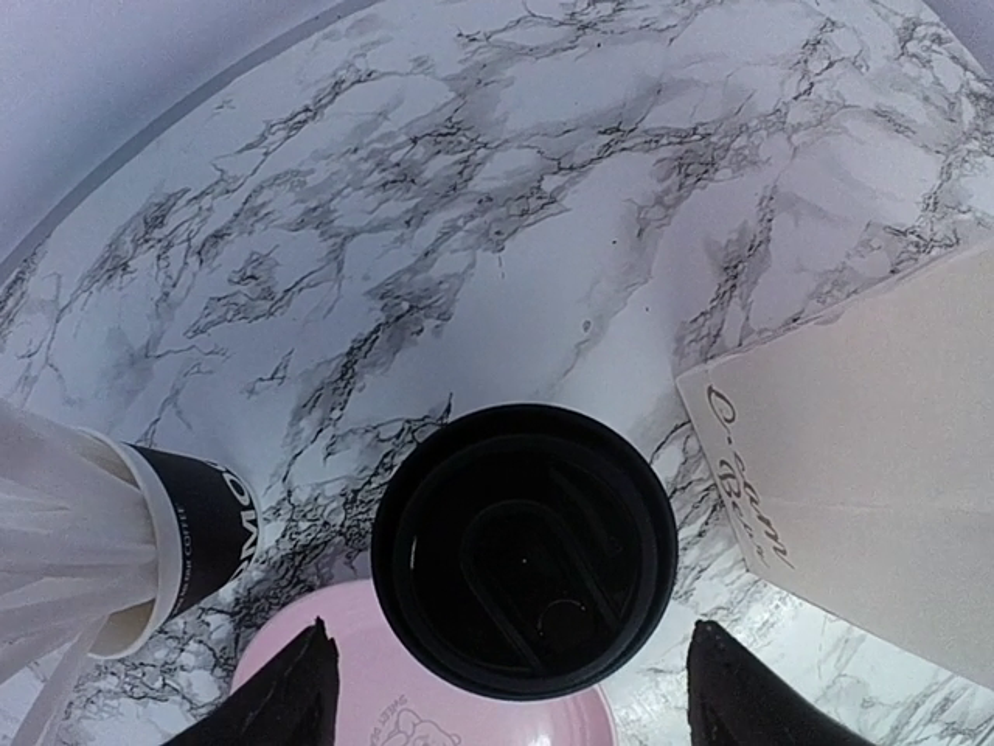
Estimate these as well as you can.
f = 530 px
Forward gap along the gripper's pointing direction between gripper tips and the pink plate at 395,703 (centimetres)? Something like 8.0 cm.
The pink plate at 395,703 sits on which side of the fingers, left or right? Left, that's it.
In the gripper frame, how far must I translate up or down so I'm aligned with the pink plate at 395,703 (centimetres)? Approximately 15.9 cm down.
